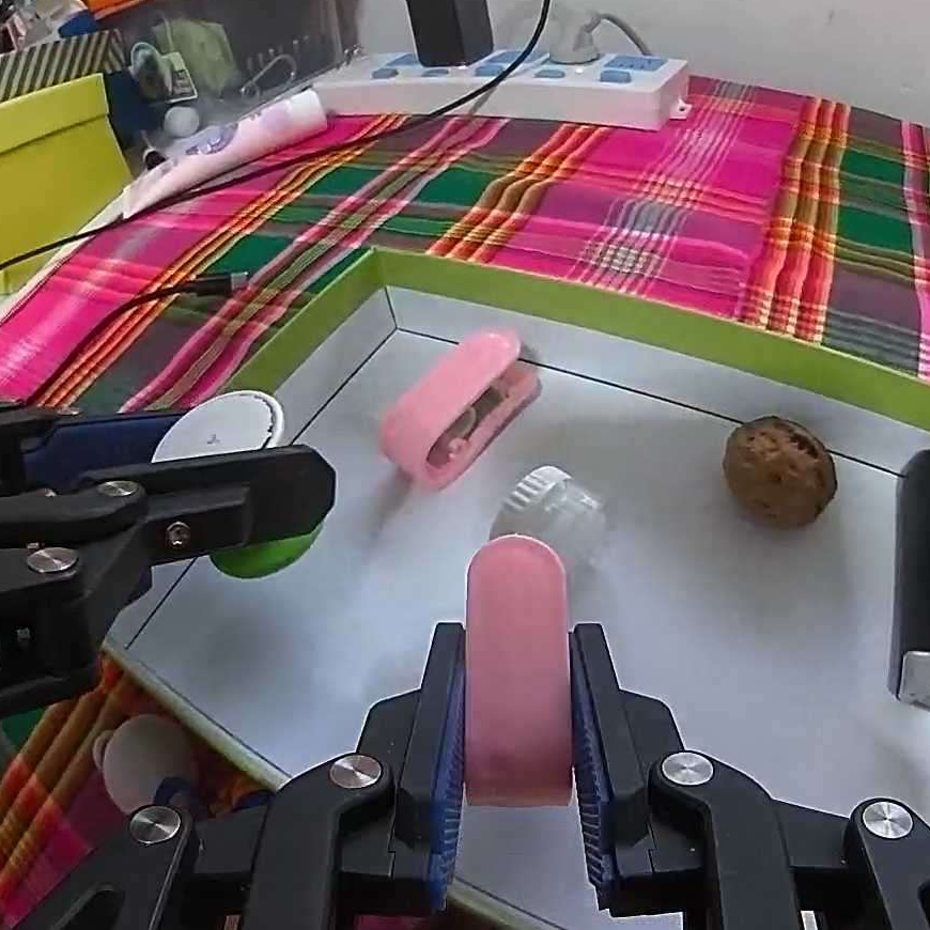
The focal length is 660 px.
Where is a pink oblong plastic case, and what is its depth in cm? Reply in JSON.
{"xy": [458, 406], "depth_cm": 16.9}
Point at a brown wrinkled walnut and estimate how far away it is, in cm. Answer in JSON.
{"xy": [780, 470], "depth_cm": 14.4}
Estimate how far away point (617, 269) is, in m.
0.24
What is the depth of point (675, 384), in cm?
18.3
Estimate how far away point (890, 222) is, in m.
0.25
